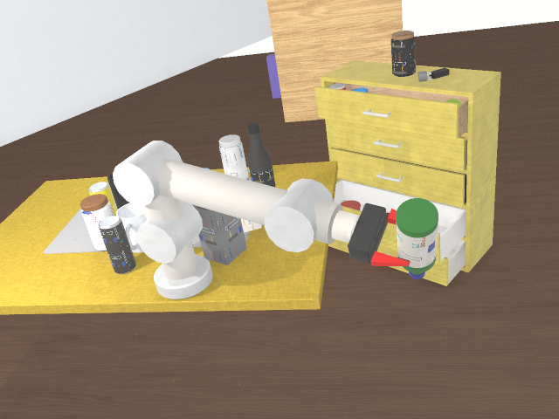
Q: What's the depth to the can at (117, 244) in feet? Digits only.
A: 4
Q: What depth does the camera see the jar at (233, 156) at in feet? Digits only.
A: 5
Q: Distance from pixel (369, 177) to the can at (117, 244) in feet? Digits only.
A: 4
Q: Depth to the bottle at (417, 235), please. Answer in feet. Digits only.
A: 3
Q: Am I right that pixel (188, 238) is closer to the camera than pixel (369, 177), or not?
A: Yes
Q: Check: pixel (426, 353) nearer than 3 feet to camera?
A: No
Q: How far off is pixel (166, 294) from whoever took this picture in feet? Digits only.
A: 4
